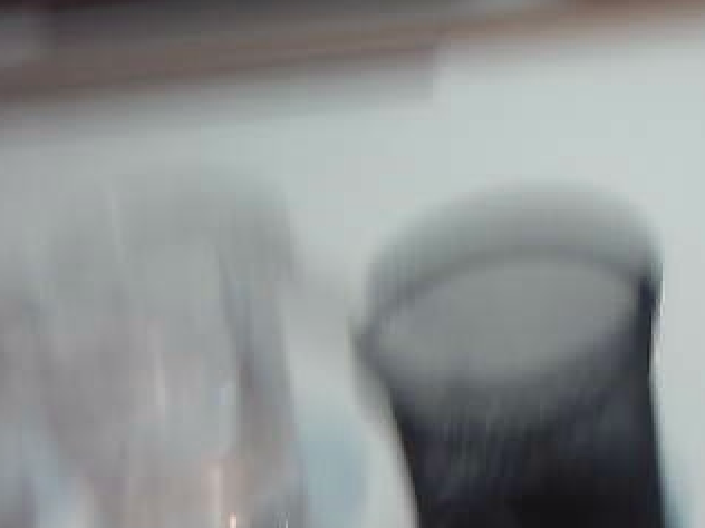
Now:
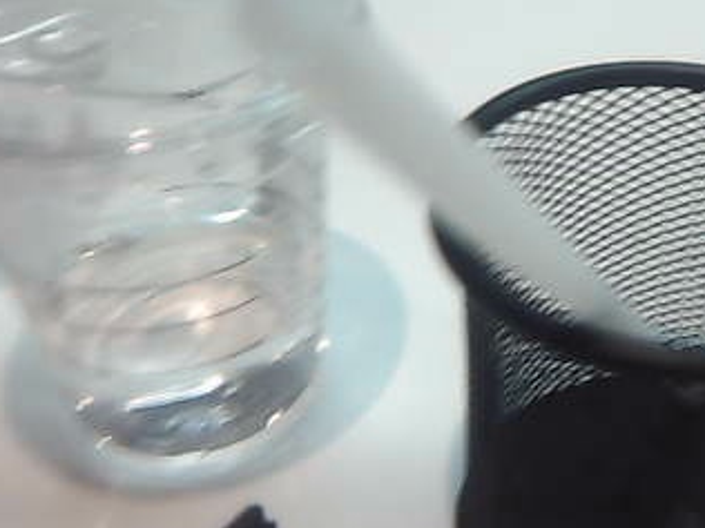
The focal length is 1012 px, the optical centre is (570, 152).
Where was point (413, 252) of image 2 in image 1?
[369, 405]
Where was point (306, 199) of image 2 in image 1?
[277, 380]
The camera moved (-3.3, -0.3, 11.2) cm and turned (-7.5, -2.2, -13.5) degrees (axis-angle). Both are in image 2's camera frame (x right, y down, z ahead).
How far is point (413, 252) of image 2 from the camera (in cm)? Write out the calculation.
Same point in image 1: (369, 405)
Lens distortion: small
Corrected for the turn = (369, 405) rotated by (7.5, 2.2, 13.5) degrees = (376, 220)
Disparity in x = 376 - 413 = -37 px
Pixels from centre = 376 - 570 = -194 px
Depth = (focal length * move right - pixels from centre * move ahead) / disparity = (1012 * (-3.3) - (-194) * 11.2) / (-37) = (-3339.6 - (-2172.8)) / (-37) = -1166.8 / (-37) = 31.5 cm
